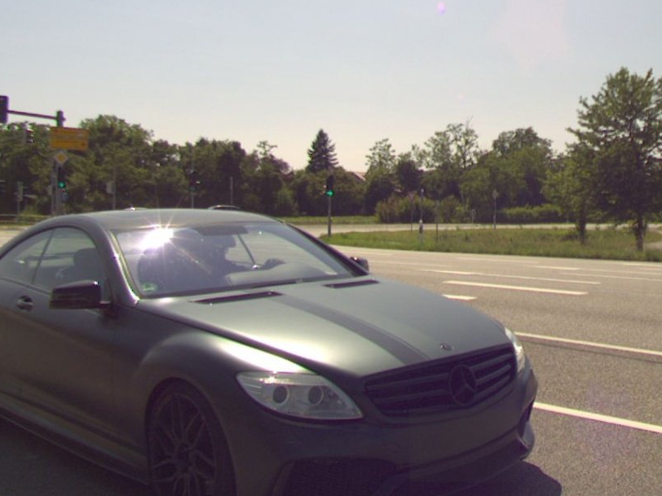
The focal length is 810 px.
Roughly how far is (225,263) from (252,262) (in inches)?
12.8

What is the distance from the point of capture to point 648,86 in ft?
105

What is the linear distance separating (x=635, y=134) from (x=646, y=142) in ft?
3.89

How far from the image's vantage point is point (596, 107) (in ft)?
103

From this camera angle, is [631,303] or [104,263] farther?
[631,303]

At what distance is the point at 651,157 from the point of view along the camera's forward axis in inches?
1204

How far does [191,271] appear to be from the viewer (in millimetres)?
5858

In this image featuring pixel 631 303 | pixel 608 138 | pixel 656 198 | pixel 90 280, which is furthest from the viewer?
pixel 608 138

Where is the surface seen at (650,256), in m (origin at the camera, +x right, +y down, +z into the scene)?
(9.31, 0.29, 22.59)

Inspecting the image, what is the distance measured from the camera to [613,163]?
97.0 ft

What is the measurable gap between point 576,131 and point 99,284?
94.1 feet

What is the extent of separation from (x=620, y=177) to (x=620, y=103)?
3242 millimetres

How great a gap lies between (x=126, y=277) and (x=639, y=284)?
9.18 m

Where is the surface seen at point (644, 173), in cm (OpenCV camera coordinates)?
(1194, -275, 2948)

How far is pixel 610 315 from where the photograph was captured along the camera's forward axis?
9403 mm

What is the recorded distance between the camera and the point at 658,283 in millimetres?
13396

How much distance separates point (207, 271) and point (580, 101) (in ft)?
94.3

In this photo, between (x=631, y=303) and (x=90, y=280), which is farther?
(x=631, y=303)

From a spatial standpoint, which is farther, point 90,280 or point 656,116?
point 656,116

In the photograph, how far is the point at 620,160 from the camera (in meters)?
30.7

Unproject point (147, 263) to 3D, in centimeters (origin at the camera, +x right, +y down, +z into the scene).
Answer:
(-143, 10, 691)

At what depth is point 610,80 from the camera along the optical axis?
30.7 meters

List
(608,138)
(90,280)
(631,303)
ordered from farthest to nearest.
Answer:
(608,138) > (631,303) > (90,280)
